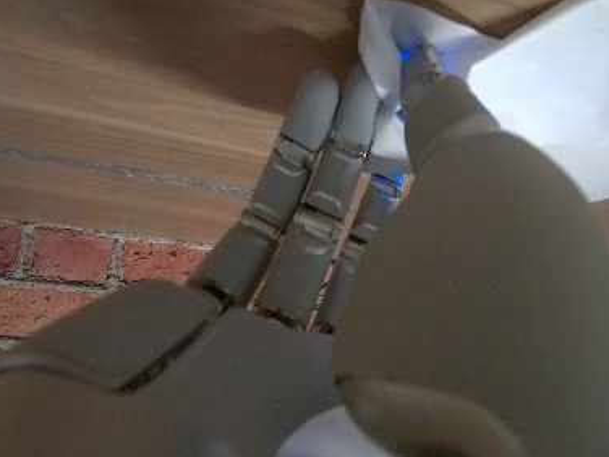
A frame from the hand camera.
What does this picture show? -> It shows a close view of a grey jointed robot hand holding something white and thin, with wood and red brick behind it.
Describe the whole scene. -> A grey robot hand with jointed fingers fills much of the view, gripping a white, sheet-like material at the upper right. Behind it is a brown wood-grain surface, with red brick and pale mortar at the left. Small spots of blue light show near the fingertips.
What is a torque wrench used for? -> It is used to tighten a bolt or nut to a specific torque.
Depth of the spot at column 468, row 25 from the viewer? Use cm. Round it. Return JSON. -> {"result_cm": 10}
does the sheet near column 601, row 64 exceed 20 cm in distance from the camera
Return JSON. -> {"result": false}
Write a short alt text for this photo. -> A grey robotic hand pinches a thin white material near a wooden surface.
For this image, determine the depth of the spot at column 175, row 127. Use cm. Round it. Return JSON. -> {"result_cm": 20}
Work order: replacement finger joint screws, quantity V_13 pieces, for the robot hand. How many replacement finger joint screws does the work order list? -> The work order lists V_13 pieces.
